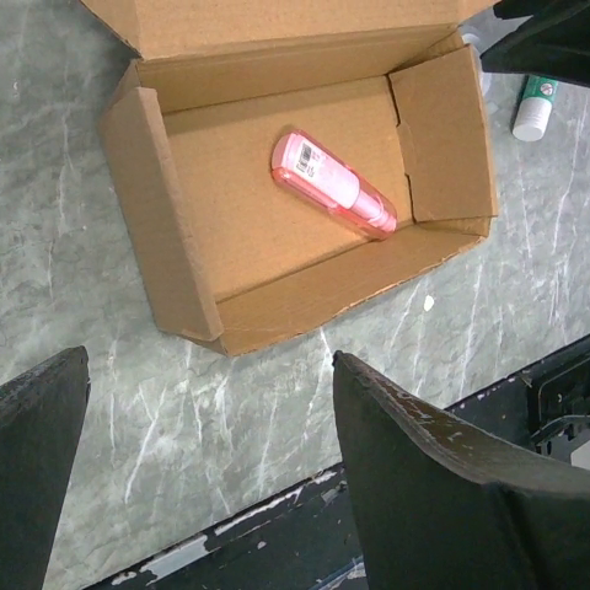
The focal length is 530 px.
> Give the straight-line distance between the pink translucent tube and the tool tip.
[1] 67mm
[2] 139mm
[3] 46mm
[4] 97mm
2
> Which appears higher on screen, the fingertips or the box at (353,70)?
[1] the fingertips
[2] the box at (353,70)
2
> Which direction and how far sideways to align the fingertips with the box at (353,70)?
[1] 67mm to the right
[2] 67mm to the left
1
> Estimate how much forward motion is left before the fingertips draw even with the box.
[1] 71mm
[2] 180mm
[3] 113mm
2
